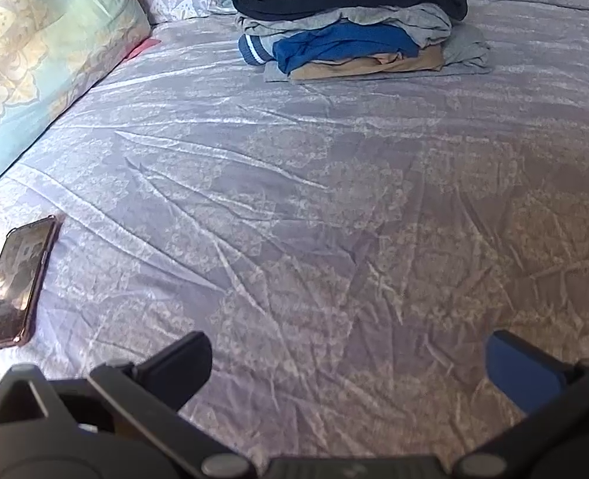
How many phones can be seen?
Just one.

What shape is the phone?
It is a flat rectangle with rounded corners.

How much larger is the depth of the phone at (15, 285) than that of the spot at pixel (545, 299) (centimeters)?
10.4

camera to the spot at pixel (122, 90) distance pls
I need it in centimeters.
68.2

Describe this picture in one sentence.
A gripper is held over a wrinkled, patterned grey-purple sheet with a pile of folded clothes at the far side, a phone on the left and a floral pillow or cushion in the upper left corner.

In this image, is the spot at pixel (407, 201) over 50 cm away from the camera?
No.

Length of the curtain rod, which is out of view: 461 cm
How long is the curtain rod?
461 cm

